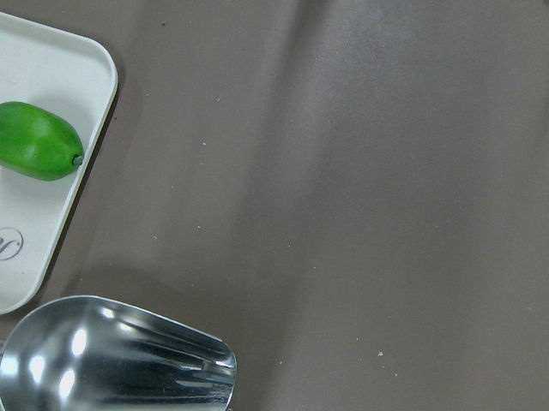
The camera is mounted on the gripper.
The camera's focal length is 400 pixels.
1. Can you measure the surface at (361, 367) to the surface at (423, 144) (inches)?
6.7 inches.
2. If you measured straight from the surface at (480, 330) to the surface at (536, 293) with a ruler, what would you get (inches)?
1.9 inches.
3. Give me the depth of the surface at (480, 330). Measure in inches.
11.1 inches.
